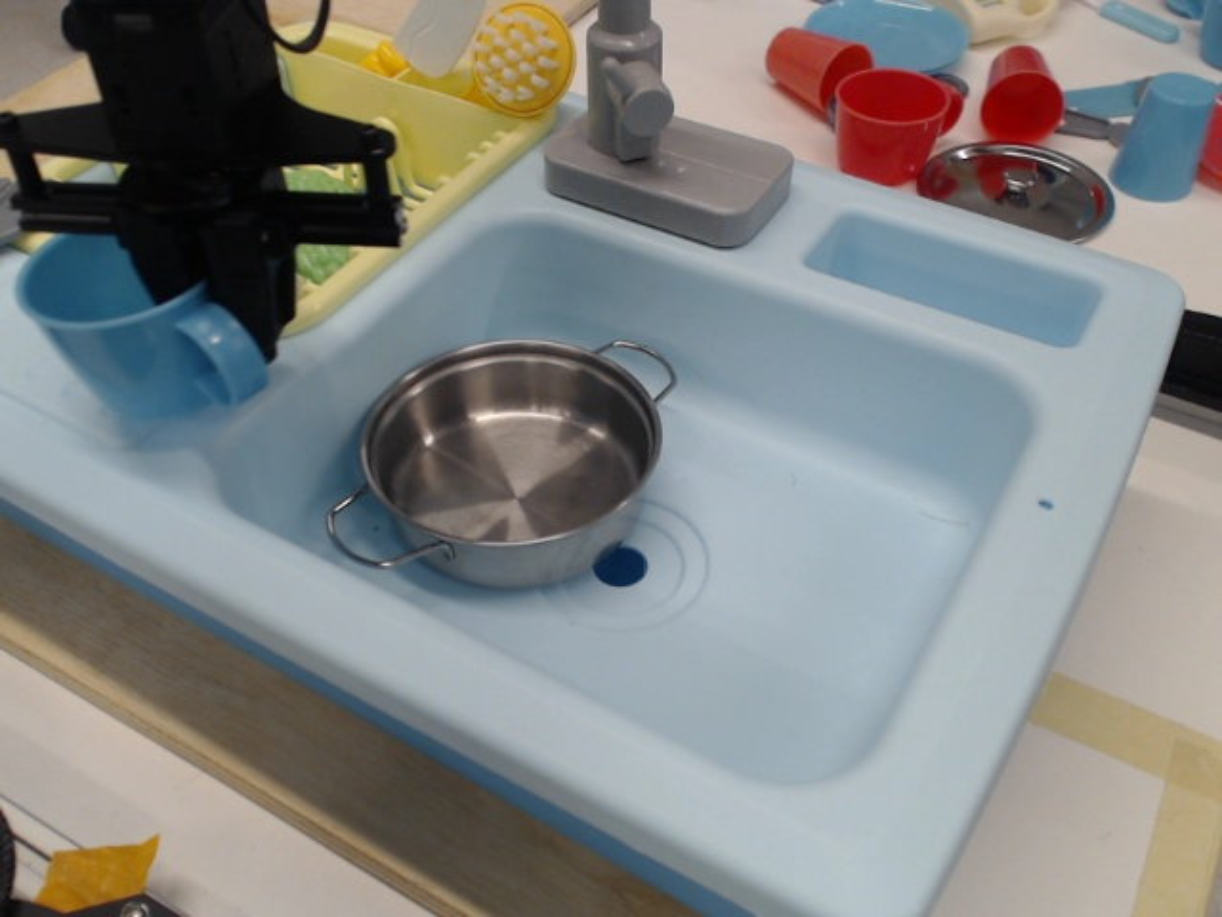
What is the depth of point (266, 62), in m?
0.299
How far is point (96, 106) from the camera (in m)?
0.297
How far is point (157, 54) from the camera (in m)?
0.263
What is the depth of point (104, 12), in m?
0.257
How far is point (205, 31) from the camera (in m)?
0.261
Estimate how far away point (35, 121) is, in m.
0.291
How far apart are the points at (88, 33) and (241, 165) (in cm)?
4.2
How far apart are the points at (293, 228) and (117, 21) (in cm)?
6.2
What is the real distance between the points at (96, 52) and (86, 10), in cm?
1.0
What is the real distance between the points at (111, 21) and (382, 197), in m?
0.071
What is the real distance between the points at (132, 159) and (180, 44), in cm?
3.5
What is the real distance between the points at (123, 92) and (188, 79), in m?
0.017
